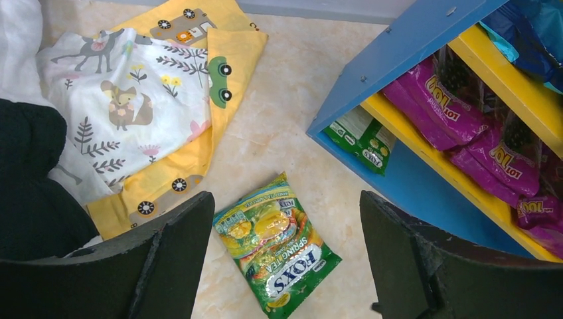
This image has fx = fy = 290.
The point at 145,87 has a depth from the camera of 0.377 metres.
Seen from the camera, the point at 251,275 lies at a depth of 0.377 metres.
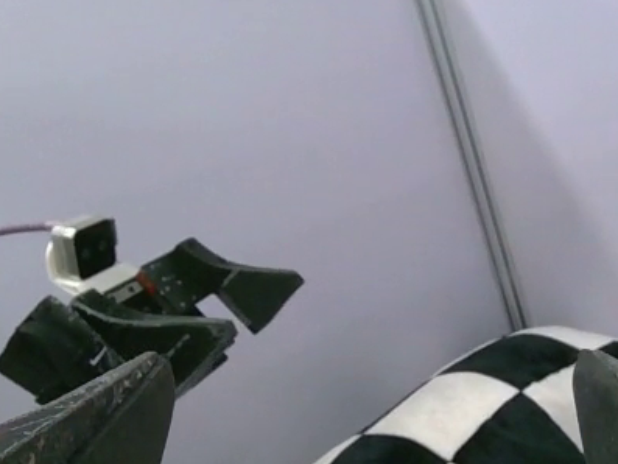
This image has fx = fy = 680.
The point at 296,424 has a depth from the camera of 1.025 metres.
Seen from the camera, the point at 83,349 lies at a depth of 0.556 metres.
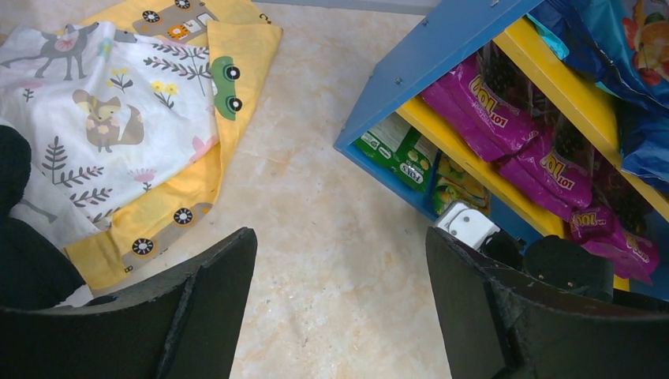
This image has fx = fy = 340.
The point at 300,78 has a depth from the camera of 0.511 metres.
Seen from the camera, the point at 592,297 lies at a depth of 0.279 metres.
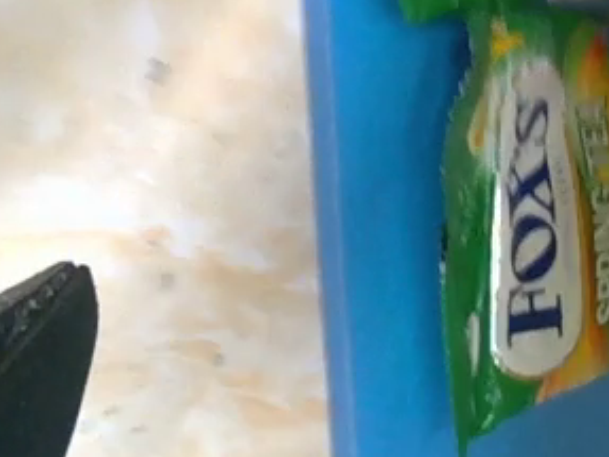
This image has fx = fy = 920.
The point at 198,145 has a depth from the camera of 0.252 metres.
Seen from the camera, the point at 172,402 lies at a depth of 0.263 metres.
